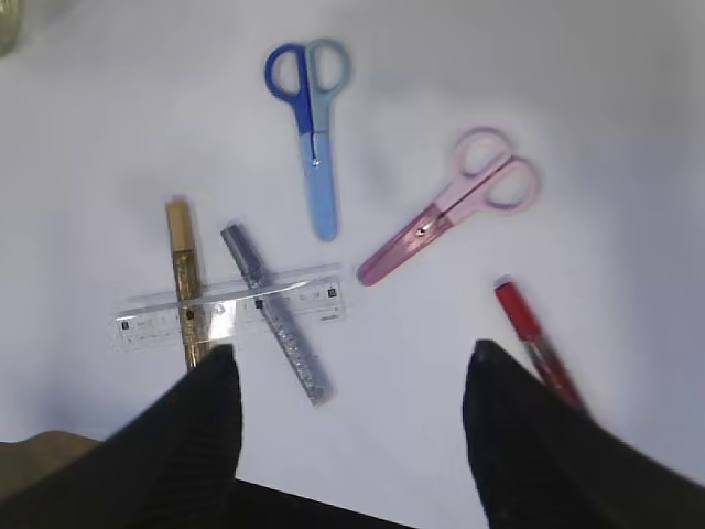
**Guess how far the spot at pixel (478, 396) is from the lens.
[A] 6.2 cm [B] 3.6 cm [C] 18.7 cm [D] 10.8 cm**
D

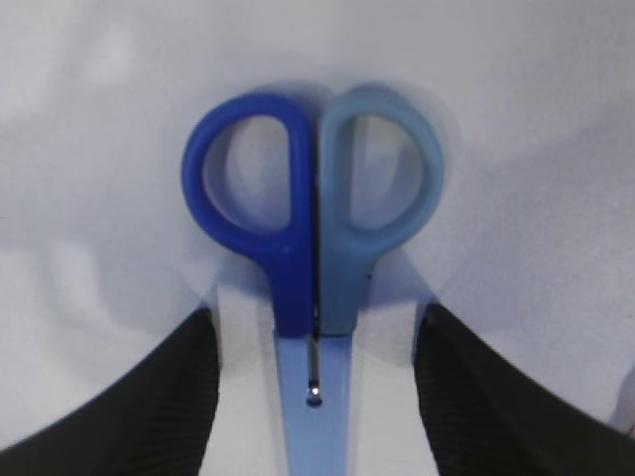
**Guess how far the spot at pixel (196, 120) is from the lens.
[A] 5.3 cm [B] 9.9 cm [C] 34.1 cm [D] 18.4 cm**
B

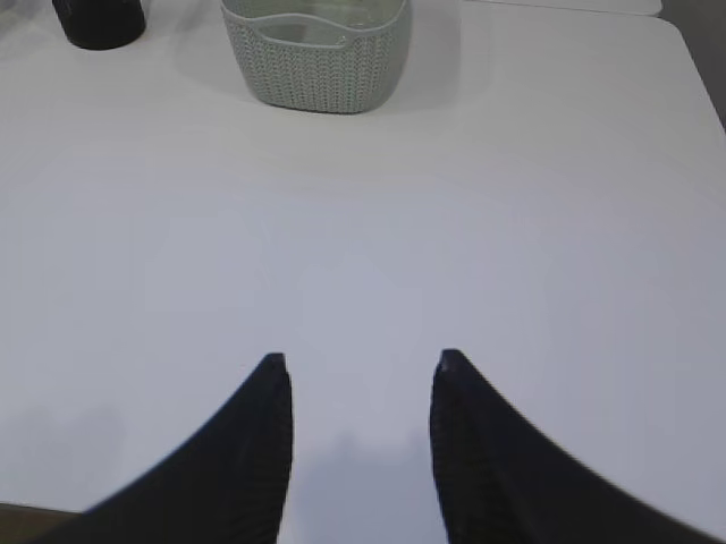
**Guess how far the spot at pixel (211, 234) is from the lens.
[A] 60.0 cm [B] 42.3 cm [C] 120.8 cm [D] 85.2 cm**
B

